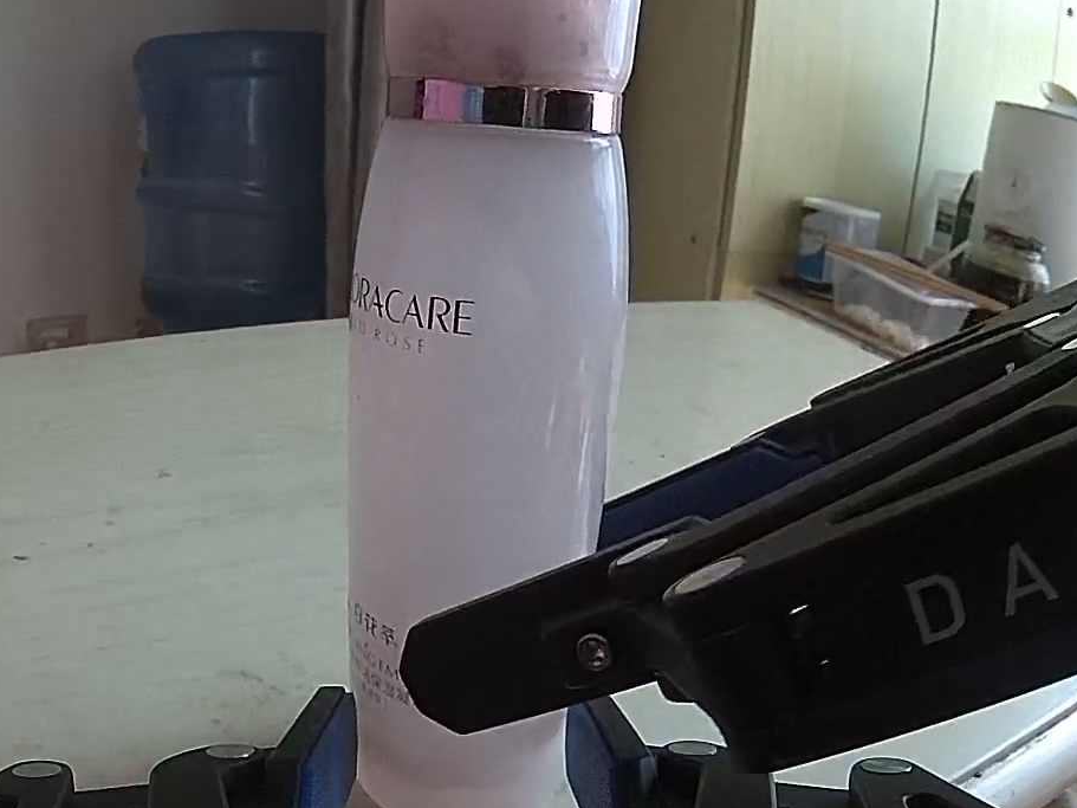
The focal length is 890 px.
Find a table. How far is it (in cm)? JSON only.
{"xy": [34, 543], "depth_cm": 25.5}
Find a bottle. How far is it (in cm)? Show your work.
Pixel: (490, 448)
Opposite edges: (350, 309), (624, 326)
Size in the image = sqrt((624 - 350)**2 + (326 - 309)**2) = 275 px
Physical size ~ 4.2 cm
Depth = focal length * physical size / size in the image = 890 * 4.2 / 275 = 13.6 cm
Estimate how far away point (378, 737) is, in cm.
15.9
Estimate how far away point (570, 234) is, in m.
0.12
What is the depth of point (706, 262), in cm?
105.0
